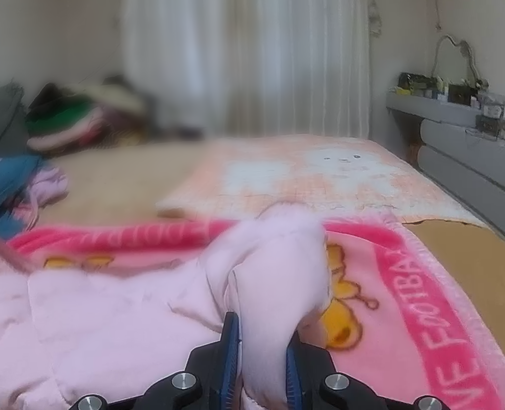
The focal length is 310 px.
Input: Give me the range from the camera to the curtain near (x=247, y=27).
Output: 7.3 feet
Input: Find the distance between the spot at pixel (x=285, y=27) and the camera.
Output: 7.3 feet
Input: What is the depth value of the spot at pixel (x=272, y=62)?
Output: 7.7 feet
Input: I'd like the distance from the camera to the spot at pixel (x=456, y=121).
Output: 5.2 feet
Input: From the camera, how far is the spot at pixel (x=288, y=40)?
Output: 7.5 feet
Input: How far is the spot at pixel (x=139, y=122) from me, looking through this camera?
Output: 7.5 feet
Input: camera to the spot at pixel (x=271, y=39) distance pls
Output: 7.4 feet
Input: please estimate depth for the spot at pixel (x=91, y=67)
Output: 7.8 feet
